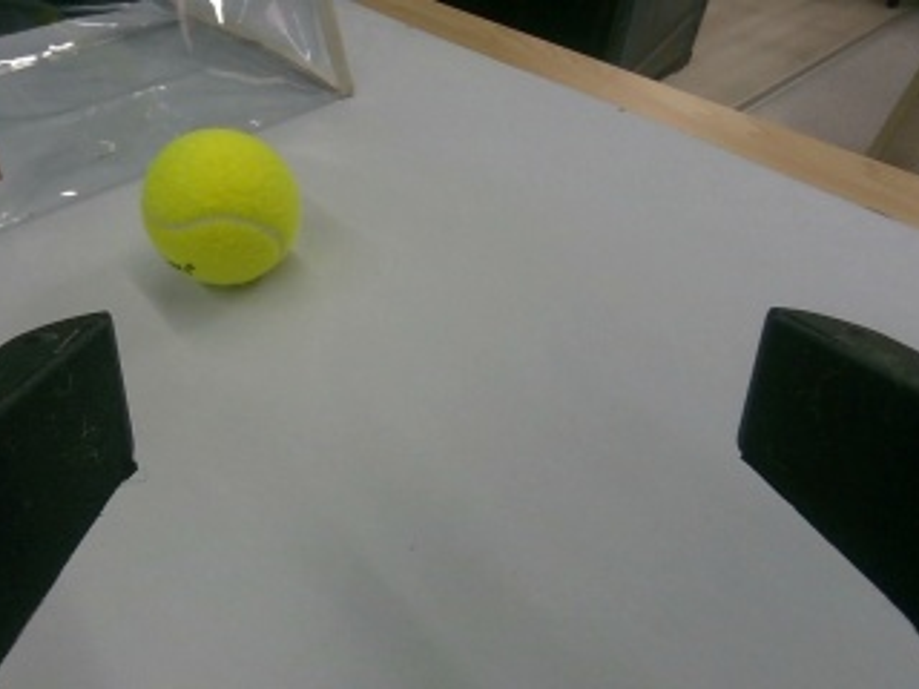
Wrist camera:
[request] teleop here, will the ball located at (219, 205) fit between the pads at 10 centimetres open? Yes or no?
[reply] Yes.
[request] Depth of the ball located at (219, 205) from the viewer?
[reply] 9.5 inches.
